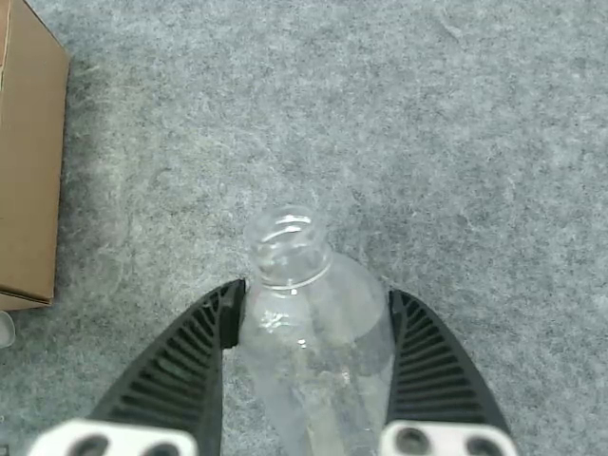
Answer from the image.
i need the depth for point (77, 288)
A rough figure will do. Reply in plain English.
Along the camera's viewing axis, point (77, 288) is 215 millimetres out.
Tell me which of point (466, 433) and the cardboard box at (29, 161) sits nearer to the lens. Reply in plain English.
When point (466, 433) and the cardboard box at (29, 161) are compared by distance to the camera, the closer is point (466, 433).
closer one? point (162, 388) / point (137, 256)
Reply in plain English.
Of point (162, 388) and point (137, 256), nearest the camera position is point (162, 388).
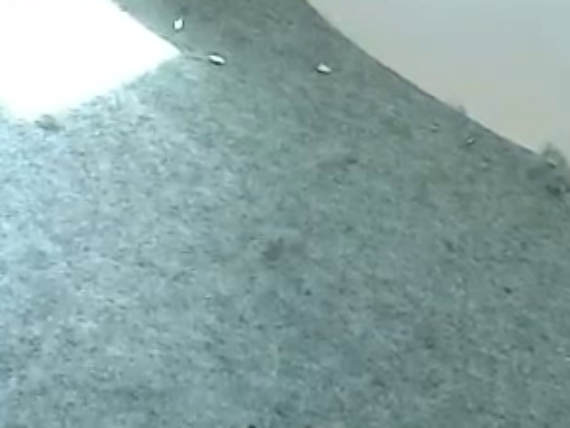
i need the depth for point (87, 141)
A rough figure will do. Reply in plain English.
Along the camera's viewing axis, point (87, 141) is 422 millimetres out.
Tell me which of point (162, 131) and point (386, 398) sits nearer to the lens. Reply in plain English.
When point (162, 131) and point (386, 398) are compared by distance to the camera, the closer is point (386, 398).
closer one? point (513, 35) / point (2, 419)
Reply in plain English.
Of point (513, 35) and point (2, 419), nearest the camera position is point (2, 419).
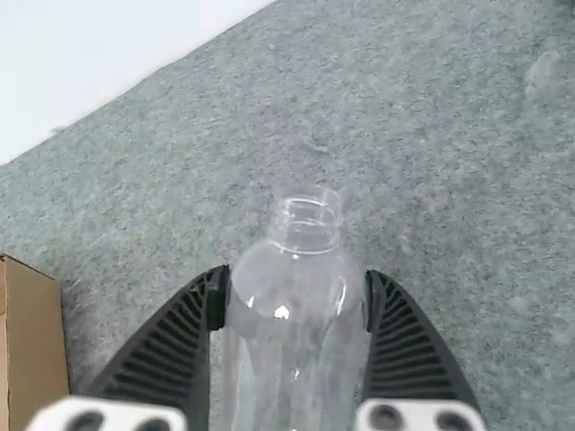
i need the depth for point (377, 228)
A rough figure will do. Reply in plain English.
Along the camera's viewing axis, point (377, 228) is 263 millimetres out.
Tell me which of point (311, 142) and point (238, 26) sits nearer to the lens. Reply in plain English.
When point (311, 142) and point (238, 26) are compared by distance to the camera, the closer is point (311, 142).
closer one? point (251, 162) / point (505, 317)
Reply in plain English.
Of point (251, 162) and point (505, 317), nearest the camera position is point (505, 317).
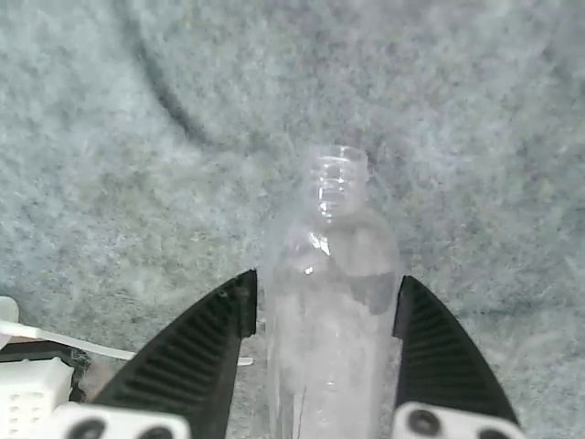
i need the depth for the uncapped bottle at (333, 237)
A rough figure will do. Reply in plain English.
Along the camera's viewing axis, the uncapped bottle at (333, 237) is 135 millimetres out.
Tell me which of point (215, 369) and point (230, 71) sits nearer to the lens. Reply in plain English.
When point (215, 369) and point (230, 71) are compared by distance to the camera, the closer is point (215, 369).
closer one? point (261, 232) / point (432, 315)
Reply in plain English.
Of point (261, 232) and point (432, 315), nearest the camera position is point (432, 315).
